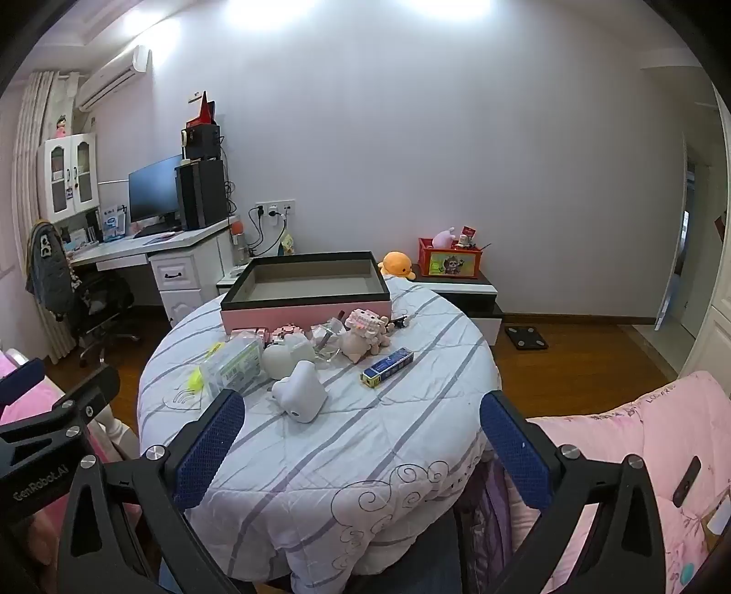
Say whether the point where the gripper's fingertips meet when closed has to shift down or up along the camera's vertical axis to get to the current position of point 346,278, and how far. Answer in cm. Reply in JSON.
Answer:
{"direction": "up", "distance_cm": 11.5}

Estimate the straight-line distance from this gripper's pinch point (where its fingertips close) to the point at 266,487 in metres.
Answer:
0.18

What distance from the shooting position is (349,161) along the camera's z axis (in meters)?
1.41

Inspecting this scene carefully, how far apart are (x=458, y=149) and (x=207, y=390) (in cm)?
163.1

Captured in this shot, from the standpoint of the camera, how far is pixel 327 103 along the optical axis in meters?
1.24

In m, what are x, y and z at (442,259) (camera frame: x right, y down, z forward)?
(0.437, -0.283, 1.432)

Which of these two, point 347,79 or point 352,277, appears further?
point 347,79

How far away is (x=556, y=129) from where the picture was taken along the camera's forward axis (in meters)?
1.18

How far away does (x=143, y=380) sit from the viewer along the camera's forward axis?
333mm

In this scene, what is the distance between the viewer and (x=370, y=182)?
1463 mm

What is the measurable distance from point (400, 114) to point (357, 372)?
149.2cm

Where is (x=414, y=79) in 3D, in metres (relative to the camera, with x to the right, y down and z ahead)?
(0.301, -1.304, 1.150)

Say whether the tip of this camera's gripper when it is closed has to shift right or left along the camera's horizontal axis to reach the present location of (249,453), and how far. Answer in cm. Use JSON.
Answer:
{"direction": "left", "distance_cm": 11.4}

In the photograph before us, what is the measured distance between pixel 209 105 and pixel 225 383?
5.340ft

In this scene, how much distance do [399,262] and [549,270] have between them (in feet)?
3.80

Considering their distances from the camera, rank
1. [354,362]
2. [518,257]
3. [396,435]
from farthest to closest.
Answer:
[518,257], [354,362], [396,435]

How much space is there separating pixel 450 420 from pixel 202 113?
169.3 cm

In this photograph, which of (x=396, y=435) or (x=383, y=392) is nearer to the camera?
(x=396, y=435)

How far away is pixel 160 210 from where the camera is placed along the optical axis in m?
1.39

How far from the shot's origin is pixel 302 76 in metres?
1.16

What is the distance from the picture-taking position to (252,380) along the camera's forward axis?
0.34 metres

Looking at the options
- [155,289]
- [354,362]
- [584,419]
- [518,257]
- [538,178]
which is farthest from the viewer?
[155,289]

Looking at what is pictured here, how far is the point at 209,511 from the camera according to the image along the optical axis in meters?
0.21

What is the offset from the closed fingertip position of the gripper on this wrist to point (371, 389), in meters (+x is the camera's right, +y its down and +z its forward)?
(0.013, 0.058, 0.209)

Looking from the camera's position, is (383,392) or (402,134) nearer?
(383,392)

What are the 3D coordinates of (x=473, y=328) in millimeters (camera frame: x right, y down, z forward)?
(194, 26, 457)

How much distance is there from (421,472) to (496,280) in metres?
1.71
